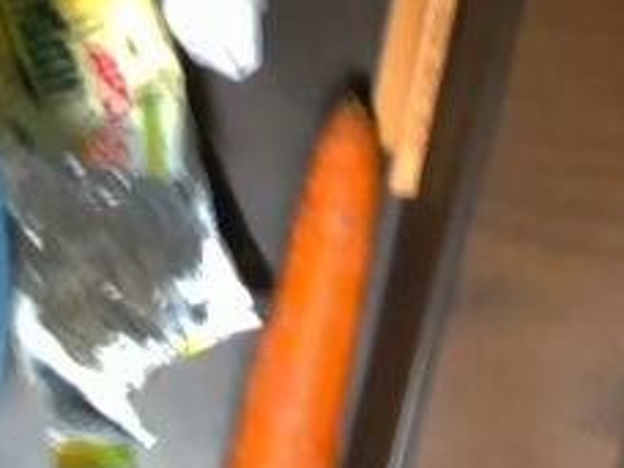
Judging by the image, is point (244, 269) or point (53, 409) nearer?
point (53, 409)

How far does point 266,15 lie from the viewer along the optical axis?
0.211m

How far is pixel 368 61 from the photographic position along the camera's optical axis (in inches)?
8.48

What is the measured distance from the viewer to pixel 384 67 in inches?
8.38

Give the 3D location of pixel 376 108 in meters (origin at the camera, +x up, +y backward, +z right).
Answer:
(0.030, -0.215, 0.015)

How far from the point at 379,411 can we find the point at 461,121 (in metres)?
0.077

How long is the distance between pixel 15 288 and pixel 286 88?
79 millimetres

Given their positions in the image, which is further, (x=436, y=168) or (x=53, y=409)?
(x=436, y=168)

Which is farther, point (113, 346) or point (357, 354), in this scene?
point (357, 354)

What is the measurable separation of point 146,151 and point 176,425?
78 millimetres

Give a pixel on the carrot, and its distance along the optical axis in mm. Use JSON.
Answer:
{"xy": [299, 379], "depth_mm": 213}

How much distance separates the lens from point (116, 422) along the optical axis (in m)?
0.189

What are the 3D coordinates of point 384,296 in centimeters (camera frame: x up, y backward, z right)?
(-1.6, -23.0, 1.9)

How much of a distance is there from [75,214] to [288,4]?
2.82 inches

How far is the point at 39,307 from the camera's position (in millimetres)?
205

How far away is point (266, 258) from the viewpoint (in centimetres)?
22.6

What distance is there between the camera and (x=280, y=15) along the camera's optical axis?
0.694 feet

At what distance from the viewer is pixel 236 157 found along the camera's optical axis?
22.0cm
